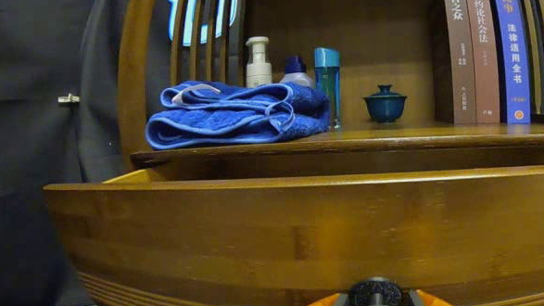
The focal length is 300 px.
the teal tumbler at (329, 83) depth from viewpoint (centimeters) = 44
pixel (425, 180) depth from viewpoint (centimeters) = 12
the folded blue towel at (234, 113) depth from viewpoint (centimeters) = 29
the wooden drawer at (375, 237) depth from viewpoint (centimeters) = 13
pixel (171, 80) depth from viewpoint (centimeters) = 41
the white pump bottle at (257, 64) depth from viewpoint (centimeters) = 49
